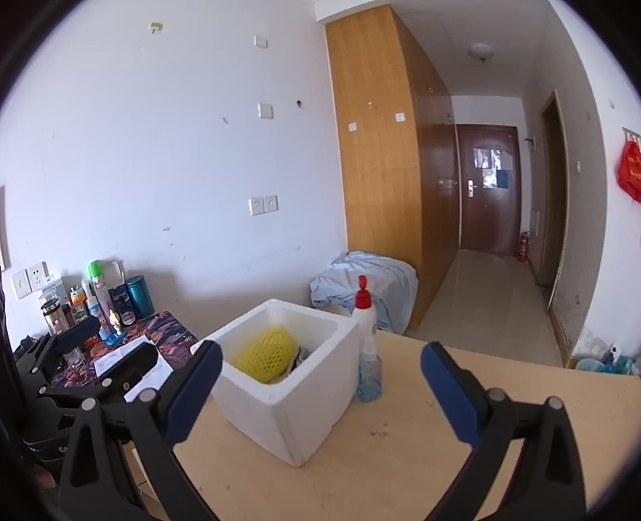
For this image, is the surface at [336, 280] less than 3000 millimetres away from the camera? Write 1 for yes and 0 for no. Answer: 1
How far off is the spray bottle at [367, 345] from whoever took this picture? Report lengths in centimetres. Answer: ~35.5 centimetres.
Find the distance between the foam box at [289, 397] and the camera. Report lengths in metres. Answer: ~0.221 metres.
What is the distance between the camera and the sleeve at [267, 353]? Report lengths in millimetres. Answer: ~367 millimetres.
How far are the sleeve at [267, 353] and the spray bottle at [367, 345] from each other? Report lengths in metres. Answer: ~0.156 metres.
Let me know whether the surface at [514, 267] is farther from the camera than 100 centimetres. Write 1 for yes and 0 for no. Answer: 1
